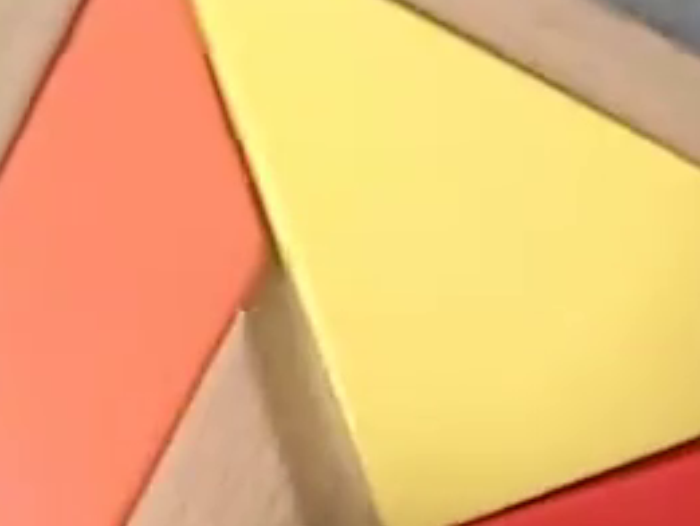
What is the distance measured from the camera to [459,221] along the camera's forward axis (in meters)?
0.123

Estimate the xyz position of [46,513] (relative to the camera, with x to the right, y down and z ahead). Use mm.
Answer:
(-30, 25, 120)

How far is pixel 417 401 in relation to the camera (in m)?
0.123

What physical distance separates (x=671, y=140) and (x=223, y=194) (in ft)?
0.149

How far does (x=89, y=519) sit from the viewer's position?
0.120 metres

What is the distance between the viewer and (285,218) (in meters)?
0.121

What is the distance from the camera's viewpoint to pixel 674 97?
0.407ft

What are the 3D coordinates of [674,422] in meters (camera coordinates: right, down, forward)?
(0.034, 0.017, 0.125)

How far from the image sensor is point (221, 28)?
0.395 feet

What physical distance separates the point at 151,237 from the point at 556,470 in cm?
4.7

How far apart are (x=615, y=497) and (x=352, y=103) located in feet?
0.159

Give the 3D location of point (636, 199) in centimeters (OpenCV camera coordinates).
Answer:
(2.9, -0.6, 12.4)

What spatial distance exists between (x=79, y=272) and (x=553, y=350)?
48 mm

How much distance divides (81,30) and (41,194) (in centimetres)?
1.6

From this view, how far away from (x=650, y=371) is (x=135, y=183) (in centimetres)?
5.5

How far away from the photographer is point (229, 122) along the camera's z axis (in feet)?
0.400

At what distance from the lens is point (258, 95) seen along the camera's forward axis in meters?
0.121

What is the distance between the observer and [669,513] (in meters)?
0.125
